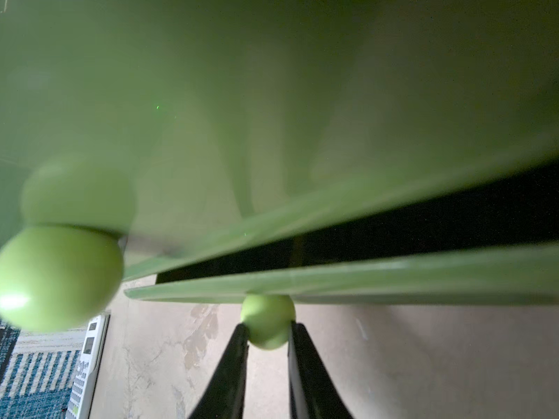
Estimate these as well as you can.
As seen in the photo, which lies farther from the camera: the point at (x=201, y=378) or the point at (x=70, y=357)?
point at (x=70, y=357)

camera to the point at (x=253, y=370) distance pls
Report lengths in mm. Just the number.
156

distance the point at (x=183, y=329) and the point at (x=89, y=404)
Report lengths in mm. Just the number.
275

Which is more close to camera, the point at (x=89, y=404) or the point at (x=389, y=347)?
point at (x=389, y=347)

What's the camera depth reading for the point at (x=183, y=329) in mm? Just the number.
227

Taking depth into account, what's the distance between the point at (x=357, y=385) and the point at (x=70, y=357) in mm? Just the number.
597

